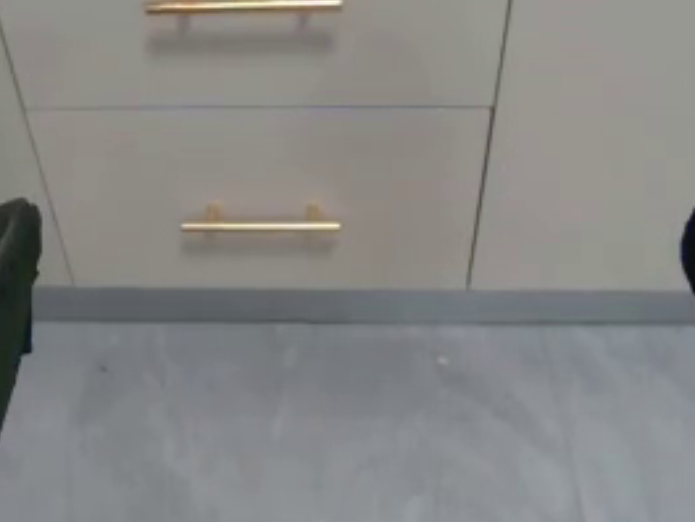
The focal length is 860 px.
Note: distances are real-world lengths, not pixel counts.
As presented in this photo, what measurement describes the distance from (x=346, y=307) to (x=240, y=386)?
0.493 feet

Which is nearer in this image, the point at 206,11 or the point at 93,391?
the point at 206,11

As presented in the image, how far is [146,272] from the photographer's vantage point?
0.882 metres

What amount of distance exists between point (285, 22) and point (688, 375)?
0.610 metres

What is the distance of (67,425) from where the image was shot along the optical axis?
91.2 centimetres

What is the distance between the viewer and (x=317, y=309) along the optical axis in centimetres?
99.5

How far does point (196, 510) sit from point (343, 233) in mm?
308

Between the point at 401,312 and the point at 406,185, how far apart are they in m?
0.233

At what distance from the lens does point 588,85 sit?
0.731 m

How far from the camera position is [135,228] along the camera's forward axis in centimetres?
83.8

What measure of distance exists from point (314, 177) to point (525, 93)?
0.200m

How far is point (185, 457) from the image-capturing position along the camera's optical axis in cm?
88.3

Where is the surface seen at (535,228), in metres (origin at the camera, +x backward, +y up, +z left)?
(-0.846, 0.032, -0.181)

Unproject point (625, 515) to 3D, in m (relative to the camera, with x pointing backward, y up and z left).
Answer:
(-0.853, -0.247, -0.269)

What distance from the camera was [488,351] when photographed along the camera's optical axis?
3.234 feet

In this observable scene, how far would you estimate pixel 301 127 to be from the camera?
2.473 ft

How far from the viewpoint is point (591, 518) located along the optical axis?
2.785ft

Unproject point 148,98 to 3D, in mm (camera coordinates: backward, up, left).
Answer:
(-729, 139, 171)

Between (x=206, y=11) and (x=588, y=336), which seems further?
(x=588, y=336)

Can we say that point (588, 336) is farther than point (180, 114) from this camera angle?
Yes

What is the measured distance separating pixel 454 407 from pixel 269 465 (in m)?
0.207
